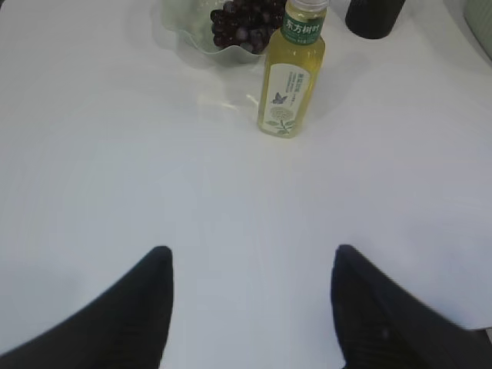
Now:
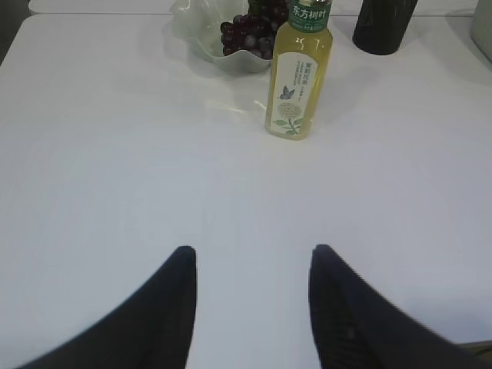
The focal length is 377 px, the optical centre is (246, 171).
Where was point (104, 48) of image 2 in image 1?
[89, 35]
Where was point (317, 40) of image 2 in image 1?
[310, 52]
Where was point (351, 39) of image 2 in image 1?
[343, 20]
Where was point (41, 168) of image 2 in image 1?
[38, 174]
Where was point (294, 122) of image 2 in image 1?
[285, 123]
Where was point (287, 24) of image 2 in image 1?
[280, 33]
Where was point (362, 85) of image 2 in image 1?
[354, 75]
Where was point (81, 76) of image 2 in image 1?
[67, 69]
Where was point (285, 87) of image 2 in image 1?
[277, 93]
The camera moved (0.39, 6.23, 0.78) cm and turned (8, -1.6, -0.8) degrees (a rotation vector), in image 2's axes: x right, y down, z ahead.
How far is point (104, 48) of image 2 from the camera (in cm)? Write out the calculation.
Same point in image 1: (89, 35)
Lens distortion: small
With the camera's turn undone = (89, 35) rotated by (-8, 1.6, 0.8) degrees = (109, 91)
Parallax in y = 91 - 48 = 43 px
Pixels from centre = 91 - 171 = -80 px
Depth = (focal length * move down - pixels from centre * move ahead) / parallax = (377 * 6.23 - (-80) * 0.78) / 43 = (2348.71 - (-62.4)) / 43 = 2411.11 / 43 = 56.1 cm
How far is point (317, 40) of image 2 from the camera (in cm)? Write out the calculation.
Same point in image 1: (310, 52)
Lens distortion: small
With the camera's turn undone = (310, 52) rotated by (-8, 1.6, 0.8) degrees = (320, 108)
Parallax in y = 108 - 40 = 68 px
Pixels from centre = 108 - 171 = -63 px
Depth = (focal length * move down - pixels from centre * move ahead) / parallax = (377 * 6.23 - (-63) * 0.78) / 68 = (2348.71 - (-49.14)) / 68 = 2397.85 / 68 = 35.3 cm
